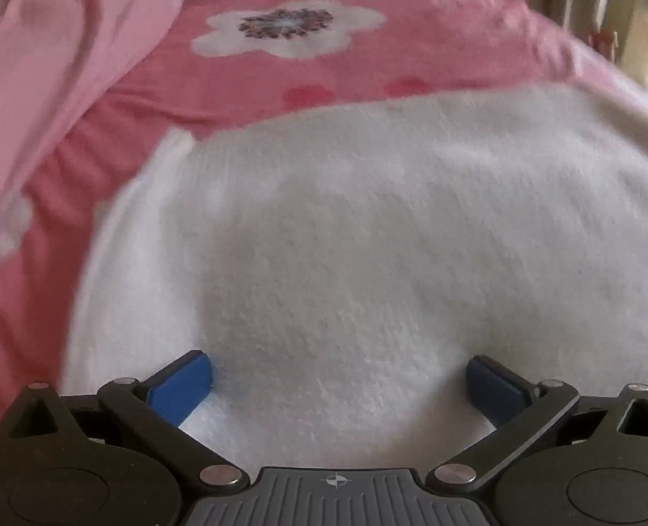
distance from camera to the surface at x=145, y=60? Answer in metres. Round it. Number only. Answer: 0.41
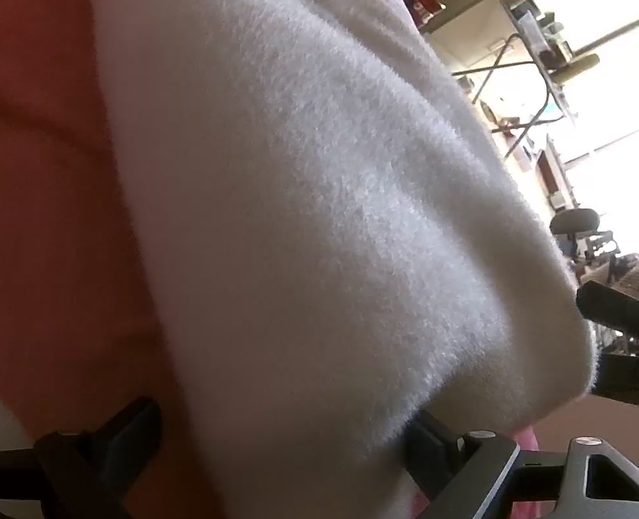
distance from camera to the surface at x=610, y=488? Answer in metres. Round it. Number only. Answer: 0.08
